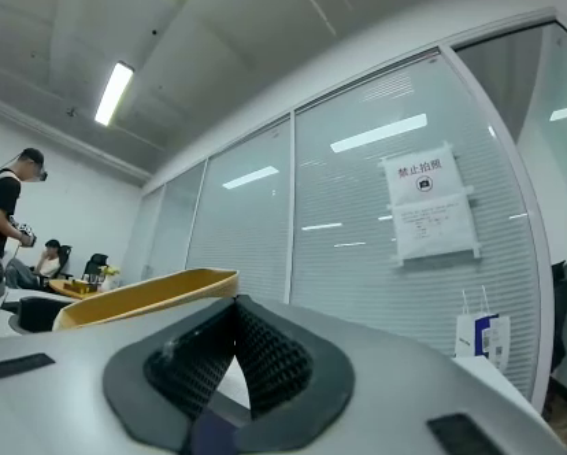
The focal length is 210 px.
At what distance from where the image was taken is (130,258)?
2.598m

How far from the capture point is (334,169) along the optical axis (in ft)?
3.610

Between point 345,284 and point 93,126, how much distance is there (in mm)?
4304

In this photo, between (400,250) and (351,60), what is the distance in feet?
4.305

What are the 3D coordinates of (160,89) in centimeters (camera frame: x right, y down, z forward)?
(-171.4, -198.0, 222.3)

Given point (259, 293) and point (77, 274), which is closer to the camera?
point (259, 293)

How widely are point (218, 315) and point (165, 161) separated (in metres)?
3.527

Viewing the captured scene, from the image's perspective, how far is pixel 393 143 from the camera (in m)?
0.938

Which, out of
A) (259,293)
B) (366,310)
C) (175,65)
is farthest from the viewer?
(175,65)

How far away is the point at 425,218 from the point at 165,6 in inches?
116.04

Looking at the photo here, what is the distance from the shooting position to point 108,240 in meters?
2.660

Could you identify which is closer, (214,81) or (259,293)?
(259,293)

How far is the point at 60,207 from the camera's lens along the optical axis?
6.707ft

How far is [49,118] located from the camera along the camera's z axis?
1.752 meters

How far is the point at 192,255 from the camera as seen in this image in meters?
1.648

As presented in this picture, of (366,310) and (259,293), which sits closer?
(366,310)

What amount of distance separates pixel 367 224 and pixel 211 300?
3.040 ft

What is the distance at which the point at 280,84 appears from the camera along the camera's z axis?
1611 mm

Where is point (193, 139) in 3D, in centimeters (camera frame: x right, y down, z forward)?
(-116.7, -116.6, 239.5)

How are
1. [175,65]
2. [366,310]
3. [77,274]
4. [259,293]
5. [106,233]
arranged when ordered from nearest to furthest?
[366,310] → [259,293] → [175,65] → [77,274] → [106,233]

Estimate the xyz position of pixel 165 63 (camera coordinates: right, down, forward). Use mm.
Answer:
(-1452, -2102, 1859)

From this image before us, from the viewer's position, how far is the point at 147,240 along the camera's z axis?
2.377 m

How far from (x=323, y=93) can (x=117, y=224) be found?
11.708 ft
